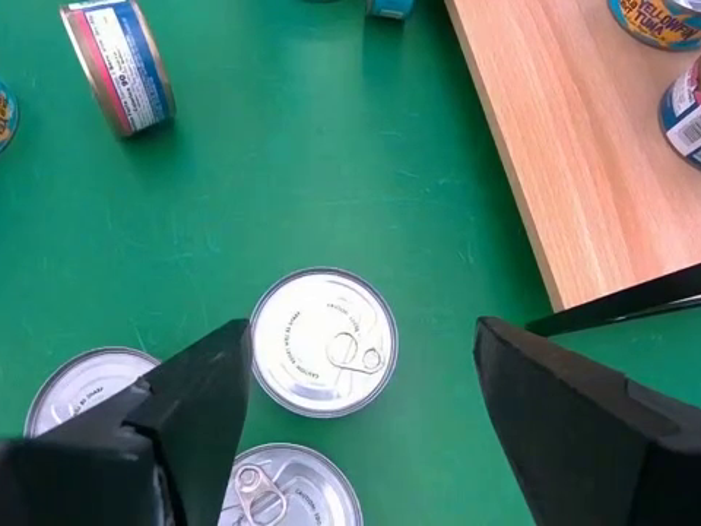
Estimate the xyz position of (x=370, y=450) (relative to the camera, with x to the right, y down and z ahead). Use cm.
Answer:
(1.1, 11.2, 28.5)

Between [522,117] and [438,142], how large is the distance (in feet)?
0.206

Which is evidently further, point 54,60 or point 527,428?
point 54,60

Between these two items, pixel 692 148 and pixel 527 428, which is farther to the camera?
pixel 692 148

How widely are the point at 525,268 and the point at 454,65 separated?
17.1 cm

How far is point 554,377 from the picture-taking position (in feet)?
0.256

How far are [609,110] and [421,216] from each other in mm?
139

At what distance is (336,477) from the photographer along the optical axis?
0.818 feet

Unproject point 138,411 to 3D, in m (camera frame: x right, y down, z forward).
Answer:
(-0.029, 0.020, 0.064)

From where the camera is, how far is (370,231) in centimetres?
33.0

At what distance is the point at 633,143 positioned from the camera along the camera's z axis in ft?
1.037

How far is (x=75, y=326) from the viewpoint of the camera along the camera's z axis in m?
0.288

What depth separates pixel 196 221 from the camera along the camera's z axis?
318 millimetres

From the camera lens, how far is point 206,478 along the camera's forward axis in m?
0.077

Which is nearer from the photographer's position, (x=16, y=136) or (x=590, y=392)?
(x=590, y=392)

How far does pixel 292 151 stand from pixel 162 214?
0.102 m

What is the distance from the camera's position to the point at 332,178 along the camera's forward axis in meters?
0.339
